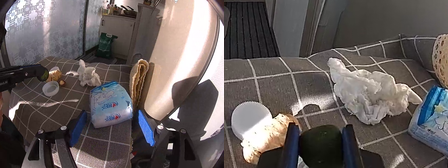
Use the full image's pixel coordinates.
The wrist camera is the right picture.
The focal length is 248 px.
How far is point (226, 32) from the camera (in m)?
1.083
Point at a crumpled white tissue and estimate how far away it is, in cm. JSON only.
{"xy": [370, 97], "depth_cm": 20.5}
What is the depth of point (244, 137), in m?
0.162
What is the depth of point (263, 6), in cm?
137.1
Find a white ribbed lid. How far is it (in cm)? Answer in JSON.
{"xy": [249, 119], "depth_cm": 17.0}
